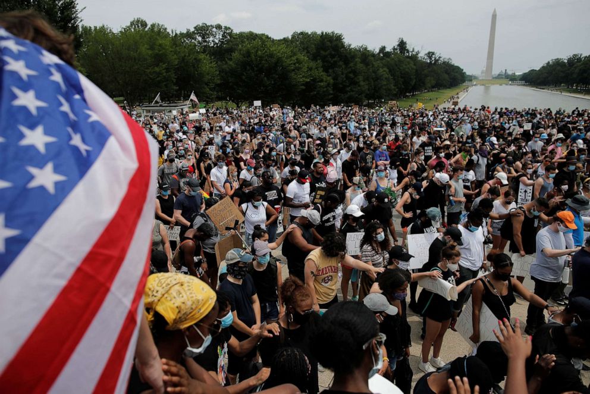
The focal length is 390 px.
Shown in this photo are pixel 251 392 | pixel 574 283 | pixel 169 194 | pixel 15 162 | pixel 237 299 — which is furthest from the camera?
pixel 169 194

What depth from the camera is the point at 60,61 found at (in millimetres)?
1431

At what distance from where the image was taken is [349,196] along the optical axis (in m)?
8.80

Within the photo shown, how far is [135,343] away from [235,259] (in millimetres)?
2704

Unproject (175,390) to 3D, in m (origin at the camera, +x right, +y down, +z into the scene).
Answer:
(-0.52, 0.84, 1.71)

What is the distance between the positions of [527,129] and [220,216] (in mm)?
19033

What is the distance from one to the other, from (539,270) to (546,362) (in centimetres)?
318

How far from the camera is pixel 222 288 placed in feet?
13.6

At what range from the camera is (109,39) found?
2196 inches

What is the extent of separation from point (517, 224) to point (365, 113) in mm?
33548

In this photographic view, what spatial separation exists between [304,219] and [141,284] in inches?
171

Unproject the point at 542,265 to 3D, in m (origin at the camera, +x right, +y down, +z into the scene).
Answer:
(3.53, 0.98, 5.60)

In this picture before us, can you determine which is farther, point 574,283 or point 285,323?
point 574,283

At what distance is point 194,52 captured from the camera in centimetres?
6575

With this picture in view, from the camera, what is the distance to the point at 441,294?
14.8 ft

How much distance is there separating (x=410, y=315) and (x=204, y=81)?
209 ft

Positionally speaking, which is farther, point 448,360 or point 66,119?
point 448,360

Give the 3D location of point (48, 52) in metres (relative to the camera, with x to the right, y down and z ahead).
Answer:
(-0.89, -0.52, 1.41)

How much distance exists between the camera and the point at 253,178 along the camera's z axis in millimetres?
9016

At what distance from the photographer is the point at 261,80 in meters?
52.3

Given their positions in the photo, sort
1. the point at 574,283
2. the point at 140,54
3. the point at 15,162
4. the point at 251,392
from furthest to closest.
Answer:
the point at 140,54 > the point at 574,283 > the point at 251,392 > the point at 15,162

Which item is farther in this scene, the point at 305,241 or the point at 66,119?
the point at 305,241

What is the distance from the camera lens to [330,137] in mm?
18375
